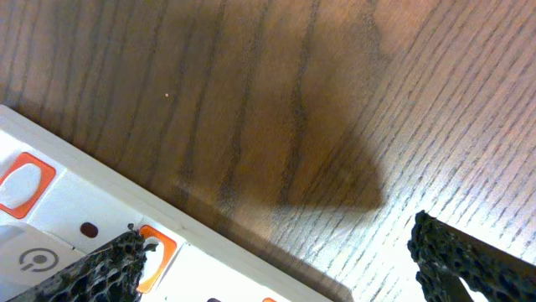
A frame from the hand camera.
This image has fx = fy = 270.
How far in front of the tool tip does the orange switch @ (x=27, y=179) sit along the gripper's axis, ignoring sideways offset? ~14 millimeters
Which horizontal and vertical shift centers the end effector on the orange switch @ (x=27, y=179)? 89 millimeters left and 20 millimeters up
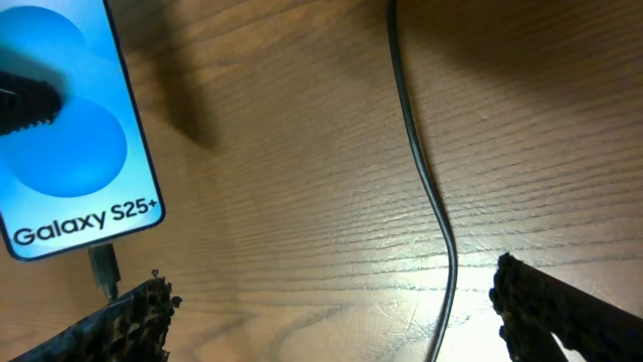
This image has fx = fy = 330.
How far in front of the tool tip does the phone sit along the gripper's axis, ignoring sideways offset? ~80 millimeters
